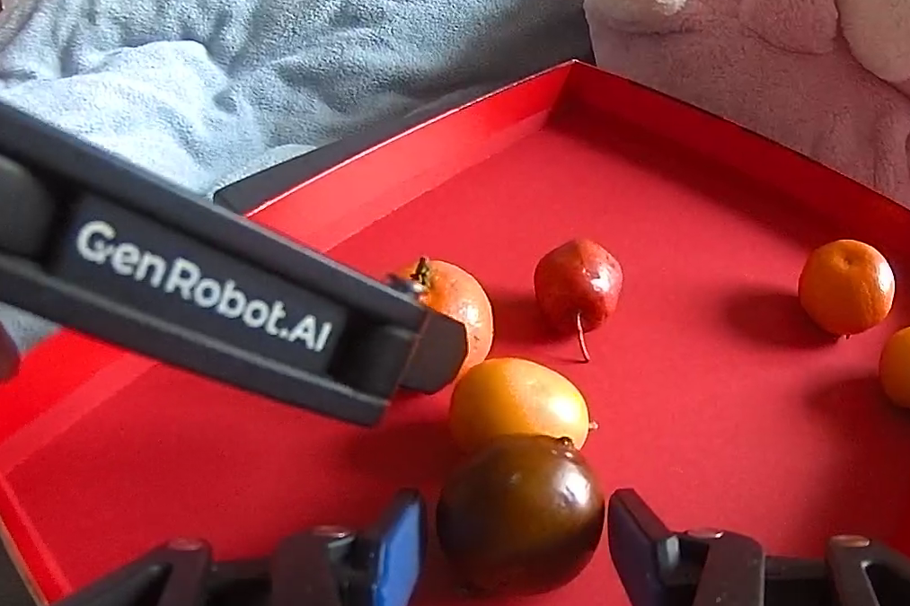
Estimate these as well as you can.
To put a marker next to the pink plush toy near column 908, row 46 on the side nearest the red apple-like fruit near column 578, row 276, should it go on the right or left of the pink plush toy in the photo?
left

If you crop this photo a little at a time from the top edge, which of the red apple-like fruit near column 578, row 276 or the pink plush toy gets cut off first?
the pink plush toy

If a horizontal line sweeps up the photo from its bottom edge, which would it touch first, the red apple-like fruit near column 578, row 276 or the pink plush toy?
the red apple-like fruit

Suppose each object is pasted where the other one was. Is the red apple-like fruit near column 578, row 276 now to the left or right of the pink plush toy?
right

